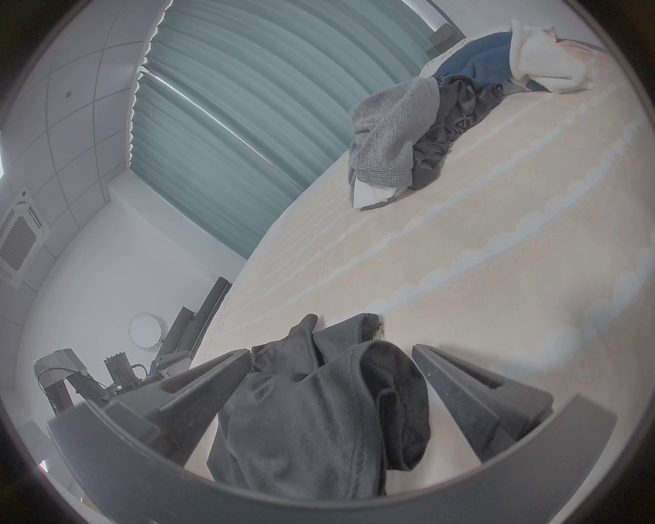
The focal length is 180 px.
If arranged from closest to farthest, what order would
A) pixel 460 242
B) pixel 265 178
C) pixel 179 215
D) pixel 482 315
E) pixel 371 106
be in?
pixel 482 315, pixel 460 242, pixel 371 106, pixel 265 178, pixel 179 215

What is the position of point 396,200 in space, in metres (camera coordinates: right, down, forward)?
(0.099, -0.089, 0.234)

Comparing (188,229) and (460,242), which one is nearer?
(460,242)

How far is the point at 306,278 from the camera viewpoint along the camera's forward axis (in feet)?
1.01

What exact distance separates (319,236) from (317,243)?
1.9 cm

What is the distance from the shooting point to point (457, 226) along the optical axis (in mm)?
133

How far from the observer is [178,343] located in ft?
5.34

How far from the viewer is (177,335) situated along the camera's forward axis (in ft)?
5.42

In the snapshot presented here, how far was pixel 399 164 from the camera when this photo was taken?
0.622 feet

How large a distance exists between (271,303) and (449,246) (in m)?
0.34

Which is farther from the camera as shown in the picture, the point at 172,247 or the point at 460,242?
the point at 172,247

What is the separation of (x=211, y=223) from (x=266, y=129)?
1604 mm

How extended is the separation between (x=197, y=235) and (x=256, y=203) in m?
1.21

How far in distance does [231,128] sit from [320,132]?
0.84 m

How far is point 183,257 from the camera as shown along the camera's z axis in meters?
2.08

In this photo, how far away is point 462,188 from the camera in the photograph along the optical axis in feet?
0.48

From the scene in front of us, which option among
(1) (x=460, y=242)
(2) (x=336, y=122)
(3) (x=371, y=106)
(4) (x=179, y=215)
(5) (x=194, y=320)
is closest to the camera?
(1) (x=460, y=242)

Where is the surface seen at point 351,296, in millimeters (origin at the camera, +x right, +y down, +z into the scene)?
(26, 38, 190)

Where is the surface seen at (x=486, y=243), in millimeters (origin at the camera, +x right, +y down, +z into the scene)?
(119, -14, 104)

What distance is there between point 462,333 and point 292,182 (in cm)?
177.4

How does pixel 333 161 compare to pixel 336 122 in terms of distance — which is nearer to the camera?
pixel 336 122

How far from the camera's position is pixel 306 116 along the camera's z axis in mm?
1145

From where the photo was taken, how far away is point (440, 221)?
0.496 feet
